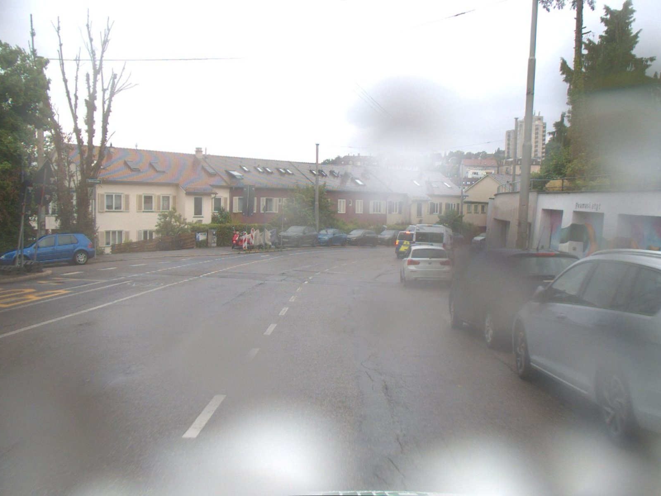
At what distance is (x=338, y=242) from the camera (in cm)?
5751

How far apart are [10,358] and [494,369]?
606 centimetres

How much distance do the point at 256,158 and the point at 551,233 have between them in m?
52.9

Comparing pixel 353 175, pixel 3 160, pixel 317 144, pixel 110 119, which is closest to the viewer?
pixel 3 160

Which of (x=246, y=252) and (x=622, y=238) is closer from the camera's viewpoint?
(x=622, y=238)

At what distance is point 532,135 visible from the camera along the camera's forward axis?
22789 mm

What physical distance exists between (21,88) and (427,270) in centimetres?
1366

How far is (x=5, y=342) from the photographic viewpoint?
9433mm

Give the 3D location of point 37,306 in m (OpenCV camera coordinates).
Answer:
(-5.84, 1.11, 13.42)

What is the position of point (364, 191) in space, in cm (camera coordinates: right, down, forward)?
(388, -616, 7704)

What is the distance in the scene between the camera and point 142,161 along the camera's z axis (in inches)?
2375

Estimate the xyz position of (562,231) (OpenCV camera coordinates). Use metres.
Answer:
(7.47, -0.52, 21.42)

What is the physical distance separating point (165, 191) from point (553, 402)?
182ft

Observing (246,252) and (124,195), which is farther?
(124,195)

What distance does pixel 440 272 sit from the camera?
76.3 feet

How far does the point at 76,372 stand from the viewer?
762 centimetres

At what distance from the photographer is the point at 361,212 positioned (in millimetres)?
77320

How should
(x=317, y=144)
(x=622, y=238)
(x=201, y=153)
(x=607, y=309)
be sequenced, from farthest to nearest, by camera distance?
(x=201, y=153) → (x=317, y=144) → (x=622, y=238) → (x=607, y=309)

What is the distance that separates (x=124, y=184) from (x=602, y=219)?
4560cm

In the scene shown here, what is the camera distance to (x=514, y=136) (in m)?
51.7

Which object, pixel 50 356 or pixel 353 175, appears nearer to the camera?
pixel 50 356

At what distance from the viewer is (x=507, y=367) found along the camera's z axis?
27.5 feet

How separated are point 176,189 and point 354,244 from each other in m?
16.7
